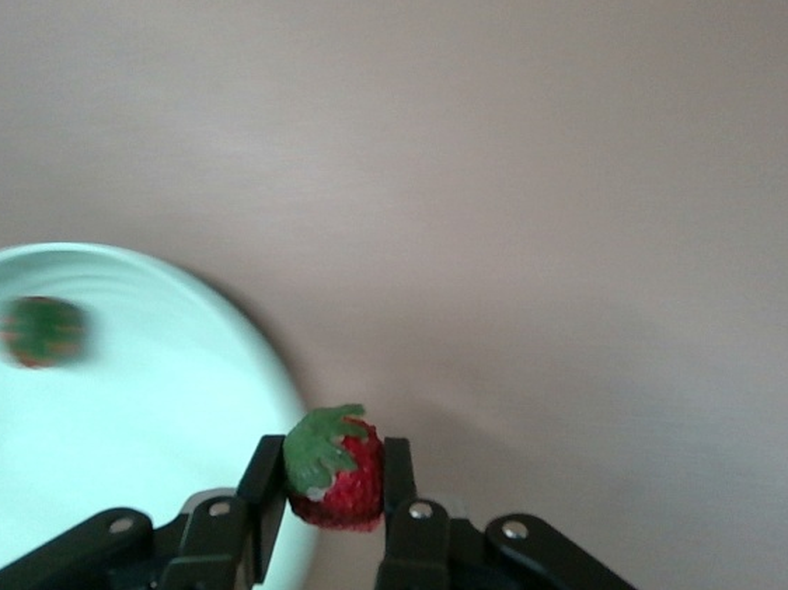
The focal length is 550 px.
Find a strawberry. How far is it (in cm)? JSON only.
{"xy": [333, 453], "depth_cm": 13.7}
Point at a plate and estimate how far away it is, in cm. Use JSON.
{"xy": [156, 418], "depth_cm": 24.3}
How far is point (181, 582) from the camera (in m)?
0.09
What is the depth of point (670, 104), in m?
0.23
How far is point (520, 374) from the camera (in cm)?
23.7
